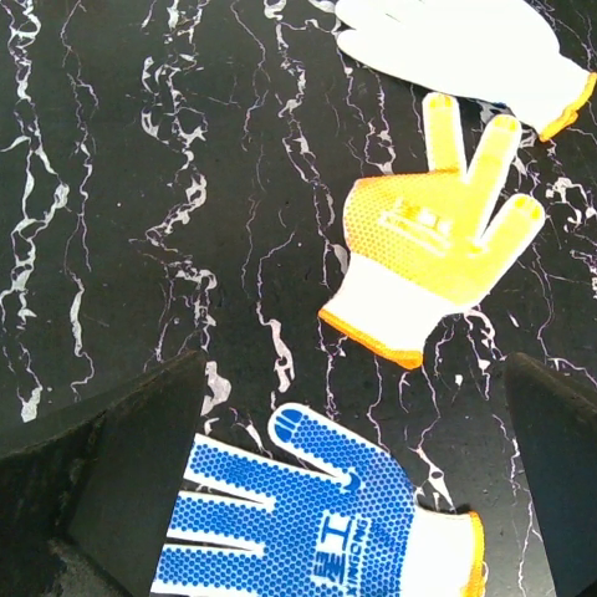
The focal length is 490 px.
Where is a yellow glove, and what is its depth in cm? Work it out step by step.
Pixel: (430, 254)
Edges: (369, 177), (495, 282)
Apparent span = √((495 − 369)² + (282 − 177)²) = 164 px
Physical span ≈ 11.8 cm
Distance = focal length × physical span ÷ apparent span = 490 × 11.8 ÷ 164 = 35.3 cm
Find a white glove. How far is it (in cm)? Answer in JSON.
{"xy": [488, 50], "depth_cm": 40.0}
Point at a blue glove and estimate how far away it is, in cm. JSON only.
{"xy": [338, 531], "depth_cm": 31.1}
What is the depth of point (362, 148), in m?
0.39
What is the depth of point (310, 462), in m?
0.32
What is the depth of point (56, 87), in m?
0.40
